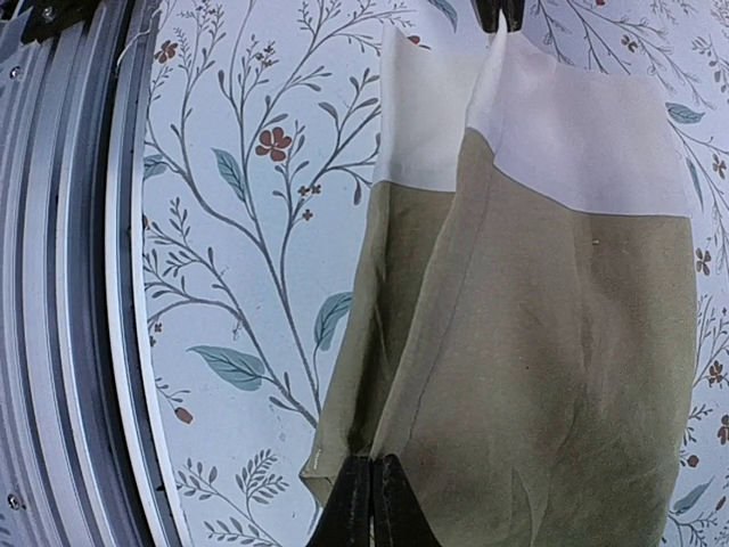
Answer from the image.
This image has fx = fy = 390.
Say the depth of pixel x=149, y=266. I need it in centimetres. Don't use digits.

fifteen centimetres

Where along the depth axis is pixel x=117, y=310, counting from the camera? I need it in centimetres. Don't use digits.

seventeen centimetres

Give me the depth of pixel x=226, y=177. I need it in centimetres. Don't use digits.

fifteen centimetres

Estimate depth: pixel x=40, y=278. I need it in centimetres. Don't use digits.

fifteen centimetres

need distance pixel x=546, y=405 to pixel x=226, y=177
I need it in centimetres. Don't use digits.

sixteen centimetres

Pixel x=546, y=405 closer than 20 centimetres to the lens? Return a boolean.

true

